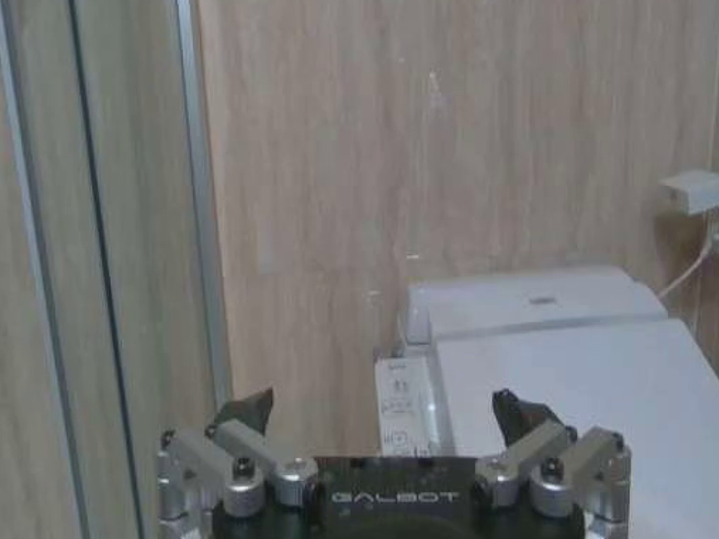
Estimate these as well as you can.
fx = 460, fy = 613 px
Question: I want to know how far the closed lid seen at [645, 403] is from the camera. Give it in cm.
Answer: 60.2 centimeters.

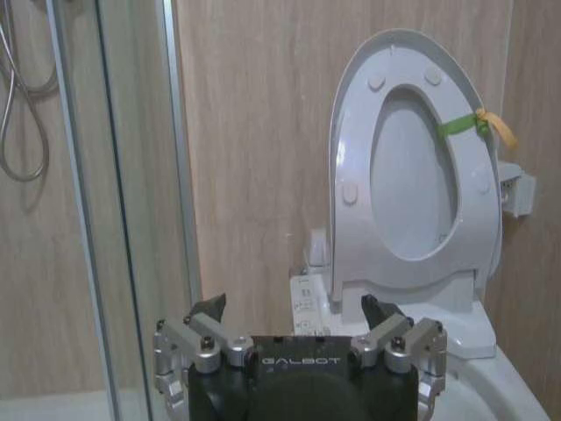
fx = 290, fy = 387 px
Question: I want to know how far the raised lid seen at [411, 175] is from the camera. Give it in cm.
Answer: 69.5 centimeters.

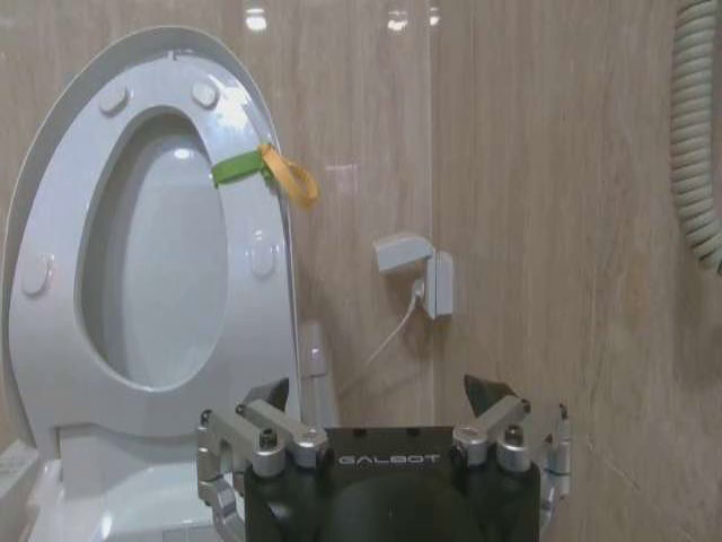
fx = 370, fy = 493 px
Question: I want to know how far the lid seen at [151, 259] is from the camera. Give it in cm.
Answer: 55.3 centimeters.

